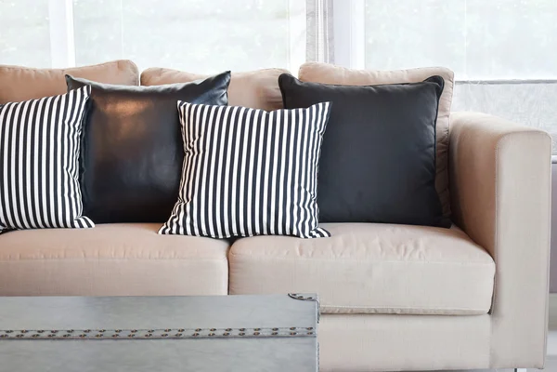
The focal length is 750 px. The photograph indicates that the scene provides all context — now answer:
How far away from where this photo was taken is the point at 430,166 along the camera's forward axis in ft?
8.16

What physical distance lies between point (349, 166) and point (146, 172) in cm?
68

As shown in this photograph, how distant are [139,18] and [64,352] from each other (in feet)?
7.61

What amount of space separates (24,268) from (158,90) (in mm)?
779

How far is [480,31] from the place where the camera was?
332 centimetres

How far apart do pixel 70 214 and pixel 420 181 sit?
1151mm

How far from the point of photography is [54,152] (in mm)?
2438

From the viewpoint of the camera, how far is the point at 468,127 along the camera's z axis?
247 cm

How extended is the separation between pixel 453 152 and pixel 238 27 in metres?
1.32

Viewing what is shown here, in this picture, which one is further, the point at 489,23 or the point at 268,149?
the point at 489,23

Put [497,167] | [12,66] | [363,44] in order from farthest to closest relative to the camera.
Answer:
1. [363,44]
2. [12,66]
3. [497,167]

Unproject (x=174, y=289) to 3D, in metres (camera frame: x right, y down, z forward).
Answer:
(-0.30, 0.30, 2.16)

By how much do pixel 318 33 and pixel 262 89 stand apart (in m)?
0.77

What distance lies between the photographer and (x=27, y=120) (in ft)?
8.05

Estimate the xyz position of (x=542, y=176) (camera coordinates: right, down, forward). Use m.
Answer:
(0.76, -0.03, 2.15)

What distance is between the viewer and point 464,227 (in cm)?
246

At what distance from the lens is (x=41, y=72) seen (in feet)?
9.21

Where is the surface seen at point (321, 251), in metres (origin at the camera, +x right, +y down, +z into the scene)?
(0.12, 0.19, 2.15)

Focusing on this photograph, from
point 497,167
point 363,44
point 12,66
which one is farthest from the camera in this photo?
point 363,44

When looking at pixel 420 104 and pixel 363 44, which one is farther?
pixel 363 44

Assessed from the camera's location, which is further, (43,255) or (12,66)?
(12,66)

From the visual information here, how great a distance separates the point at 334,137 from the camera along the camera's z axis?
97.8 inches

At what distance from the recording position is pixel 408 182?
2.45 meters
